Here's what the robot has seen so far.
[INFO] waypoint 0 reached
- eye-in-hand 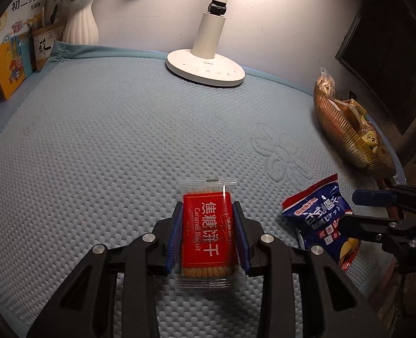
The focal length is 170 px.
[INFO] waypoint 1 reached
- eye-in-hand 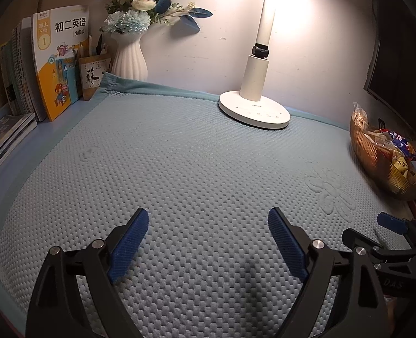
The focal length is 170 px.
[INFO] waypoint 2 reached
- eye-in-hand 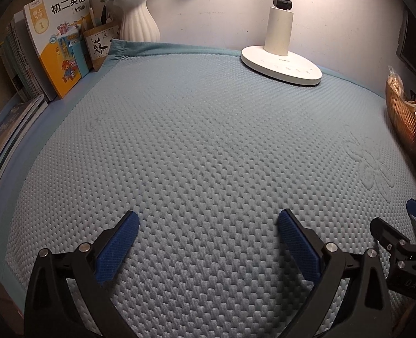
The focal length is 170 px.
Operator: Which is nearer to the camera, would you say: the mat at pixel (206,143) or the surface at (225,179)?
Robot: The surface at (225,179).
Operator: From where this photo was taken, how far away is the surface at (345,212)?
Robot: Approximately 10.5 centimetres.
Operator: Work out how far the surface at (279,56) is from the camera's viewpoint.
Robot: Approximately 24.7 centimetres.
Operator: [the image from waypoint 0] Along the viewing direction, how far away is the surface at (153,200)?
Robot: Approximately 13.1 centimetres.
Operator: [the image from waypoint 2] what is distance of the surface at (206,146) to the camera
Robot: Approximately 14.6 centimetres.
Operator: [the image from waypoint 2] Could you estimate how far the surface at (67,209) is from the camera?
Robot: Approximately 11.1 centimetres.
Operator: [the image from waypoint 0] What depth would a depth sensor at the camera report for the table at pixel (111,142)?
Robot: Approximately 14.9 centimetres.
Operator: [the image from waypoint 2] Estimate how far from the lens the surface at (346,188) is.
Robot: Approximately 11.7 centimetres.
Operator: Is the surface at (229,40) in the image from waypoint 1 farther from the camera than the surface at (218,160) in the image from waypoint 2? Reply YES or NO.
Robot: YES.
